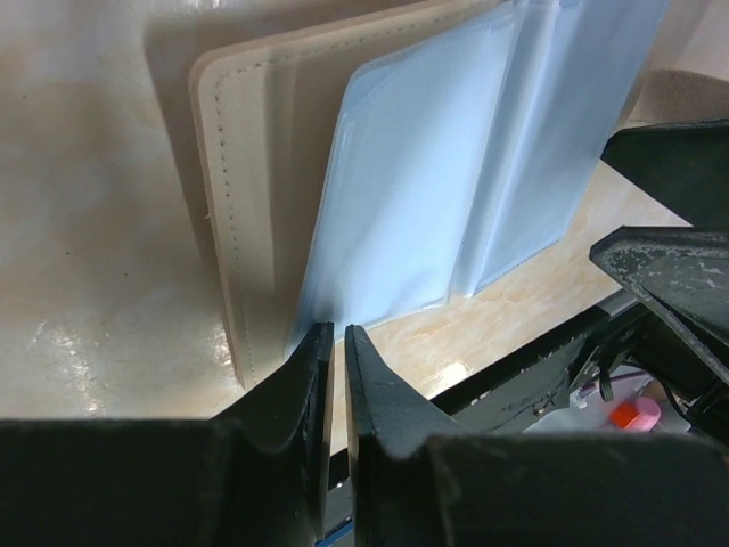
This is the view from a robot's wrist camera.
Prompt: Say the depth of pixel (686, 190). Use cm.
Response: 17.7 centimetres

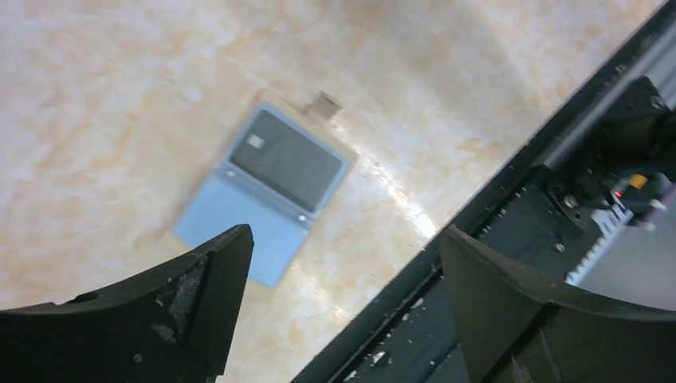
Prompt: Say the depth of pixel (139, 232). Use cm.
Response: 27.9 centimetres

